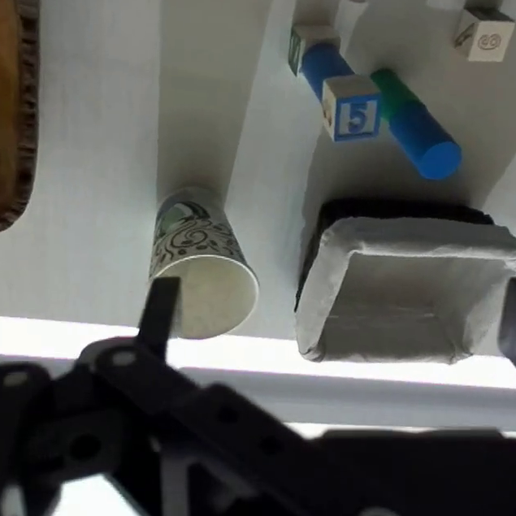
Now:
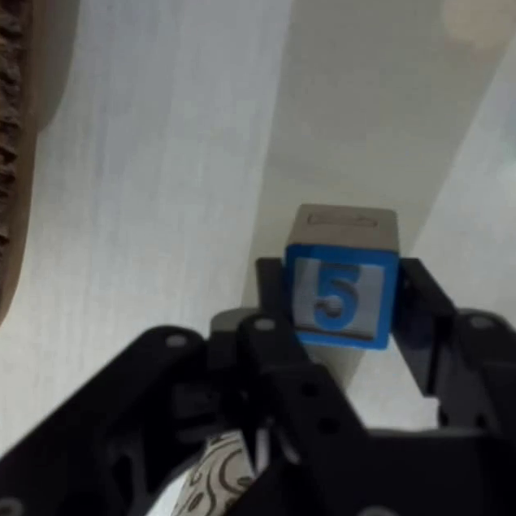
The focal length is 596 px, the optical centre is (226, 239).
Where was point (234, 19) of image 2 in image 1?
[130, 8]
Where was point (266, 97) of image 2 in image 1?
[154, 47]
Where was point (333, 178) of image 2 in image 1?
[197, 85]
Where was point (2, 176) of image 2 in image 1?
[28, 115]
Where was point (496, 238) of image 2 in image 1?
[284, 103]
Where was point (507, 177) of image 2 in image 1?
[284, 71]
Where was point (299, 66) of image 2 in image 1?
[169, 28]
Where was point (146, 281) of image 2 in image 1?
[100, 163]
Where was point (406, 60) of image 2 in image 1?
[223, 18]
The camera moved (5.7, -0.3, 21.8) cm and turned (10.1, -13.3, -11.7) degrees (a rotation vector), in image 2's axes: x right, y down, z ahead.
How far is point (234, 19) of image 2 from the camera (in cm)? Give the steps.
Same point in image 1: (130, 8)
Lens distortion: small
With the camera's turn undone = (130, 8) rotated by (-10.1, 13.3, 11.7) degrees = (306, 122)
Parallax in y = 122 - 19 = 103 px
Pixels from centre = 122 - 239 = -117 px
Depth = (focal length · move down - pixels from centre · move ahead) / parallax = (596 · (-0.3) - (-117) · 21.8) / 103 = (-178.8 - (-2550.6)) / 103 = 2371.8 / 103 = 23.0 cm
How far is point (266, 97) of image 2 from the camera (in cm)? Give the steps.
Same point in image 1: (154, 47)
Lens distortion: small
With the camera's turn undone = (154, 47) rotated by (-10.1, 13.3, 11.7) degrees = (321, 161)
Parallax in y = 161 - 97 = 64 px
Pixels from centre = 161 - 239 = -78 px
Depth = (focal length · move down - pixels from centre · move ahead) / parallax = (596 · (-0.3) - (-78) · 21.8) / 64 = (-178.8 - (-1700.4)) / 64 = 1521.6 / 64 = 23.8 cm
